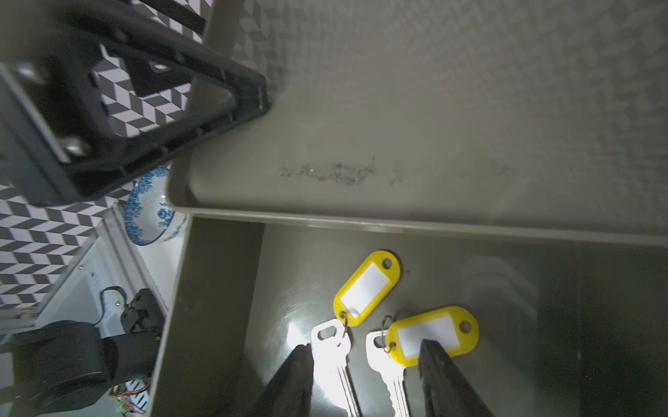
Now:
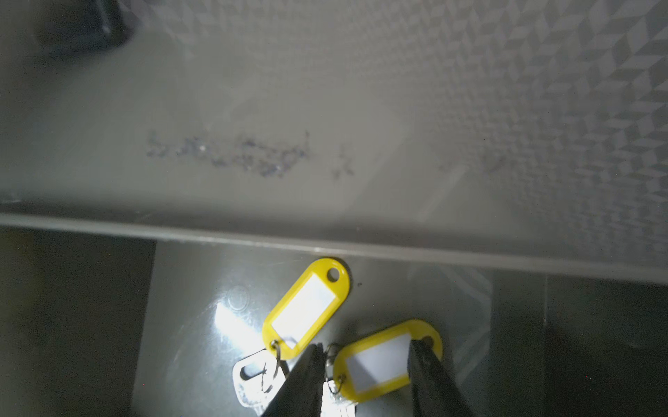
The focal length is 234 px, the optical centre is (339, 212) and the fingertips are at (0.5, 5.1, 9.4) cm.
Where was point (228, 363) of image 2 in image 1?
[308, 327]
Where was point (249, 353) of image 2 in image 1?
[323, 320]
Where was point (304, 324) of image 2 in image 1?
[365, 300]
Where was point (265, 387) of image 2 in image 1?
[336, 344]
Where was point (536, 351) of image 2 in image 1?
[569, 340]
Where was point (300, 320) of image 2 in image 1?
[361, 298]
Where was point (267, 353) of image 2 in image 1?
[337, 320]
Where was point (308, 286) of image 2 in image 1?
[368, 271]
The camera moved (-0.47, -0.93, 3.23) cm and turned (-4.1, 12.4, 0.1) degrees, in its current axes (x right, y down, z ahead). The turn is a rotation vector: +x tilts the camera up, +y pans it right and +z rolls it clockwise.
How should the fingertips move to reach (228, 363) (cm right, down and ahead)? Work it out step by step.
Same point in image 1: (308, 327)
Lens distortion: small
Without the rotation = (308, 327) rotated by (4.1, -12.4, -0.1) degrees = (256, 312)
Shift in y = 312 - 363 = -51 px
Pixels from centre = 312 - 212 = 100 px
Depth = (focal length × move down - pixels from centre × move ahead) / shift = (234 × (-0.93) - 100 × 3.23) / (-51) = (-217.62 - 323) / (-51) = -540.62 / (-51) = 10.6 cm
Right of the camera ≈ -5.1 cm
Down from the camera ≈ 6.4 cm
Offset = (right, down, depth) - fingertips = (-5.1, 6.4, 10.6) - (0.5, 5.1, 9.4) = (-5.6, 1.3, 1.2) cm
Is that point where the fingertips would close? no
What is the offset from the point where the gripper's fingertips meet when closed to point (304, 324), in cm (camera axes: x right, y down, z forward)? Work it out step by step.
Same point in image 1: (365, 300)
Lens distortion: small
Without the rotation = (365, 300) rotated by (4.1, -12.4, -0.1) degrees = (314, 281)
Shift in y = 281 - 324 = -43 px
Pixels from centre = 281 - 212 = 69 px
Depth = (focal length × move down - pixels from centre × move ahead) / shift = (234 × (-0.93) - 69 × 3.23) / (-43) = (-217.62 - 222.87) / (-43) = -440.49 / (-43) = 10.2 cm
Right of the camera ≈ -1.5 cm
Down from the camera ≈ 4.6 cm
Offset = (right, down, depth) - fingertips = (-1.5, 4.6, 10.2) - (0.5, 5.1, 9.4) = (-2.0, -0.5, 0.8) cm
Is that point where the fingertips would close? maybe
